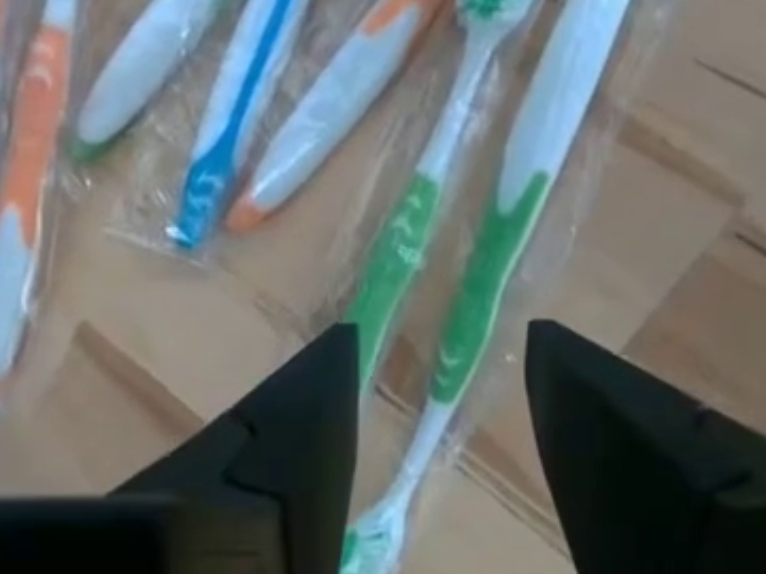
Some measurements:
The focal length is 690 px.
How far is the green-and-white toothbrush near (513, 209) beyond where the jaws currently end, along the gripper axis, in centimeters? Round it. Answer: Close to 4 cm.
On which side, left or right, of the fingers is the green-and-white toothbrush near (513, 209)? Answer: Right, that's it.
